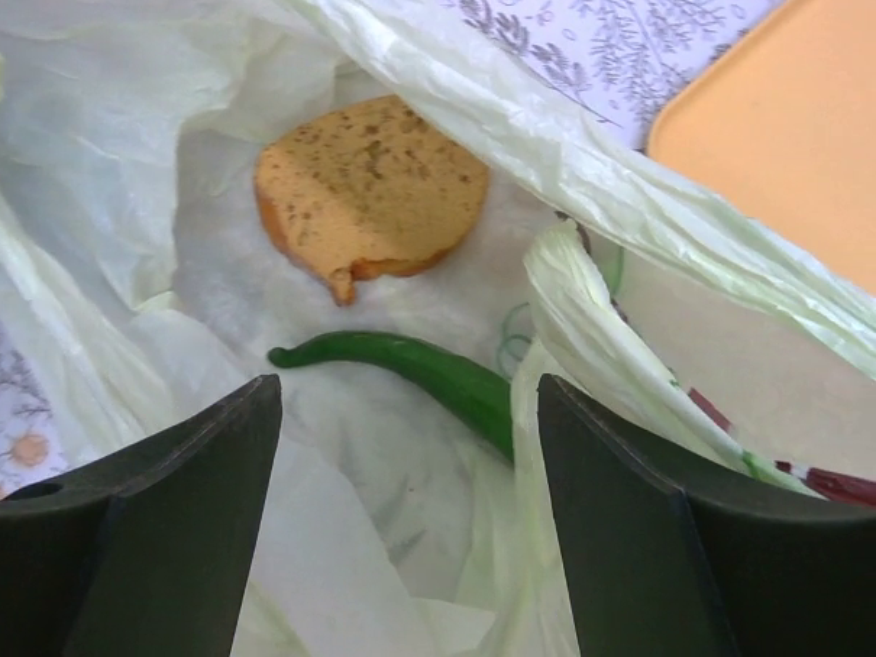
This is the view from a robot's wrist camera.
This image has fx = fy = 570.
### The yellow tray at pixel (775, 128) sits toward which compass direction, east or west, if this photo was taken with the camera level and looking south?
west

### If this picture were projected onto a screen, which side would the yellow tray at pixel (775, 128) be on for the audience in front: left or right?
right

